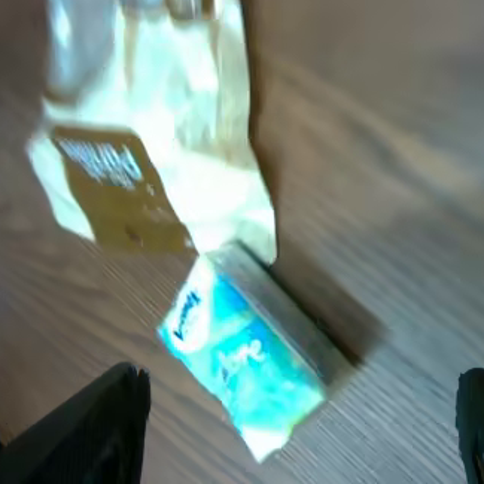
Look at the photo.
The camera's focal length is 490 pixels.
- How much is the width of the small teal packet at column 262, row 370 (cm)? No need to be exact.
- 5 cm
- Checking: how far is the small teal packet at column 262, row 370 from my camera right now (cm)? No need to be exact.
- 18 cm
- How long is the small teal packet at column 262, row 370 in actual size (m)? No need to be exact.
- 0.07 m
